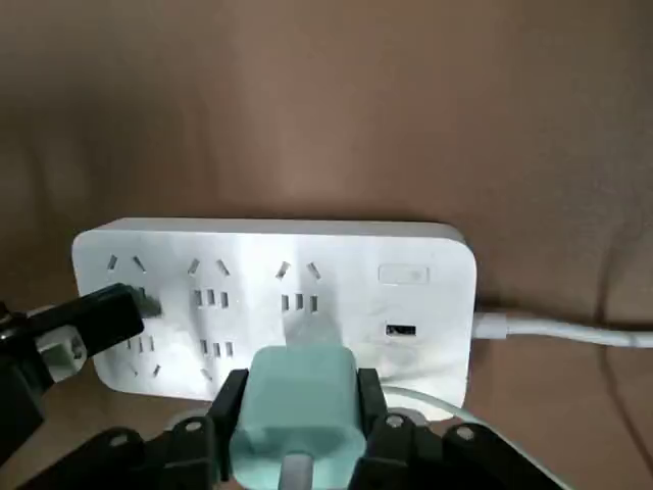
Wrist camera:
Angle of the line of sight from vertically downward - 17 deg
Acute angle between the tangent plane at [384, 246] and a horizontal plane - 3 deg
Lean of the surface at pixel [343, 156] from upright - 90 deg
